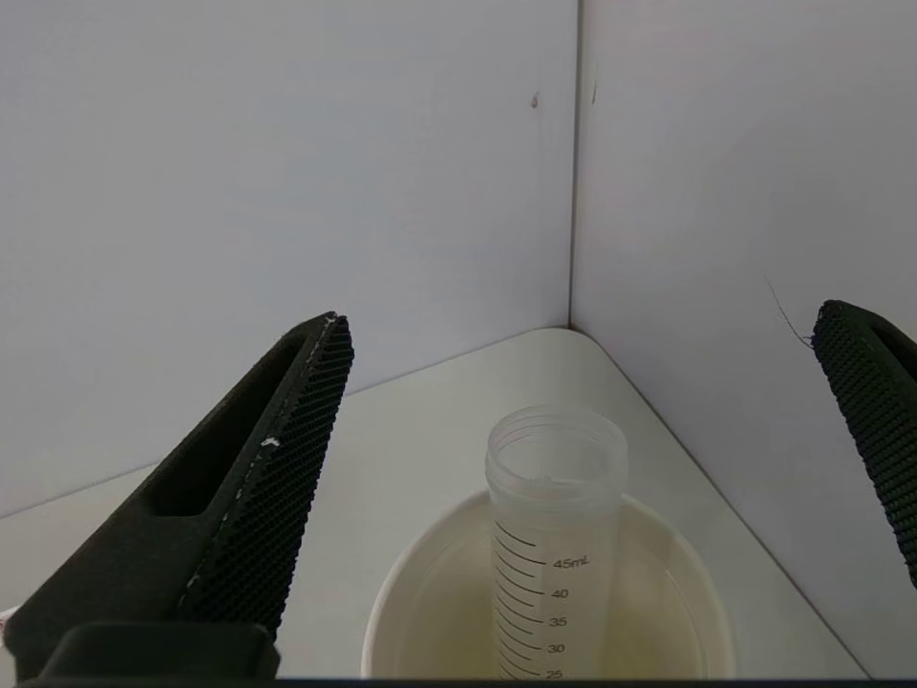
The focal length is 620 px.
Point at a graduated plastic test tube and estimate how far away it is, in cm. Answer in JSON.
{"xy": [557, 447], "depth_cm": 17.3}
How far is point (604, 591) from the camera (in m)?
0.145
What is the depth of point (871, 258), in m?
0.153
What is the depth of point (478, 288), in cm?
29.4
